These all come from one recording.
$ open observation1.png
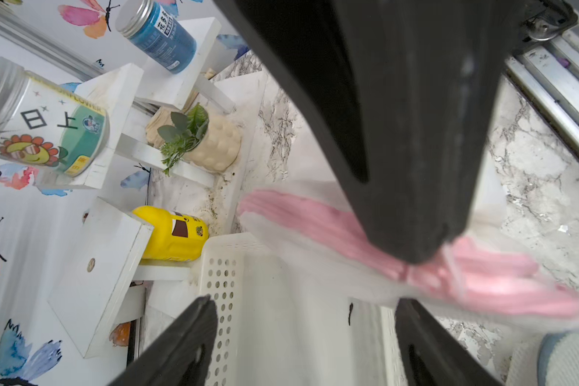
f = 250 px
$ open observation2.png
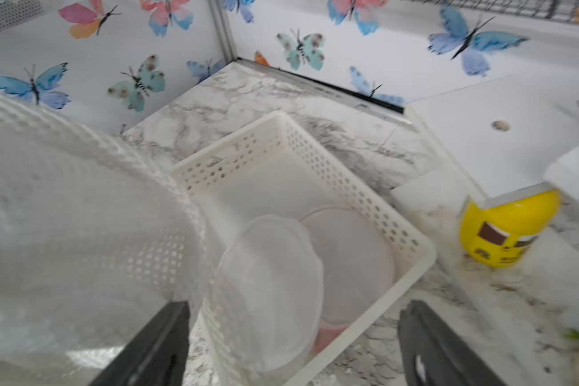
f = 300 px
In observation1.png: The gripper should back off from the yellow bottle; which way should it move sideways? Right.
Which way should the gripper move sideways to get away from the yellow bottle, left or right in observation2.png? Left.
